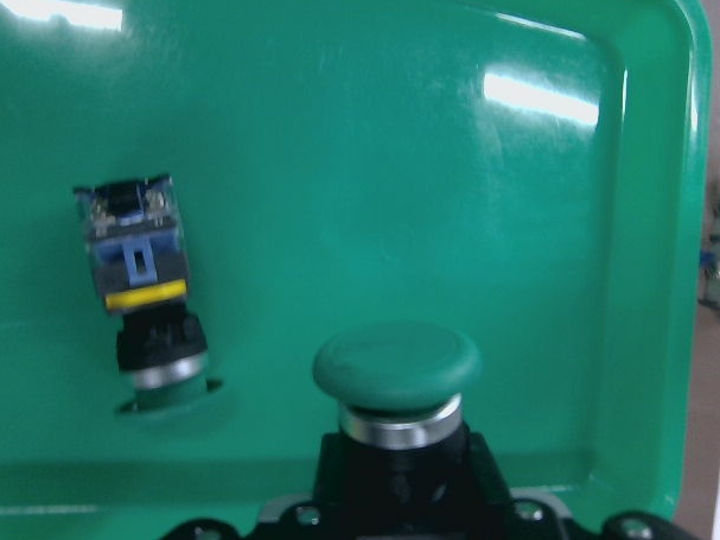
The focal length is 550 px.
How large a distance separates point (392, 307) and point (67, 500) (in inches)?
5.59

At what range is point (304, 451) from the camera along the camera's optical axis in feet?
0.738

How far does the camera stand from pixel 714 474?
0.292m

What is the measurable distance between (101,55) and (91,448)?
143 millimetres

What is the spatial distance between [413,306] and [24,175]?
15.6cm

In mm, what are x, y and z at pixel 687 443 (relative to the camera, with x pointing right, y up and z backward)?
(171, -90, -286)

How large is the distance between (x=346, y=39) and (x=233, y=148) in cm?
6.6

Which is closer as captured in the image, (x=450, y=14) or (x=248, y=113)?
(x=248, y=113)

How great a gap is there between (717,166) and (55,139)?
30.7 cm

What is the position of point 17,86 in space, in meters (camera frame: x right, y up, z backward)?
(-0.120, 0.064, -0.192)

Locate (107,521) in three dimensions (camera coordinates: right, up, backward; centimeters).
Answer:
(-9.1, -9.1, -20.0)

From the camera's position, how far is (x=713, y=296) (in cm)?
28.2

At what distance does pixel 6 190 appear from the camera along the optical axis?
19.2 cm

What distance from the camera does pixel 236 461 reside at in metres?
0.217

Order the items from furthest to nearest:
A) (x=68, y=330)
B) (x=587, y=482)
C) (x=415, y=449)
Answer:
(x=587, y=482), (x=68, y=330), (x=415, y=449)

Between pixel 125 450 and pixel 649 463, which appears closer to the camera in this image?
pixel 125 450

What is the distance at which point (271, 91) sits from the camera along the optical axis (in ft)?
0.713

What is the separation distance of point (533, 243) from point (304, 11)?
0.141m

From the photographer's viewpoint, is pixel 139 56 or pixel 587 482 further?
pixel 587 482

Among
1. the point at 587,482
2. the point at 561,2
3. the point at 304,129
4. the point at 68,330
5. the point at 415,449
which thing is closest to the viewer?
the point at 415,449

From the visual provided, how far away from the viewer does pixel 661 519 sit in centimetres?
10.6

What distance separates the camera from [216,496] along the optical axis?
0.706 feet

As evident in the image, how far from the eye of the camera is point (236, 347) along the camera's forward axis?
21.6 cm
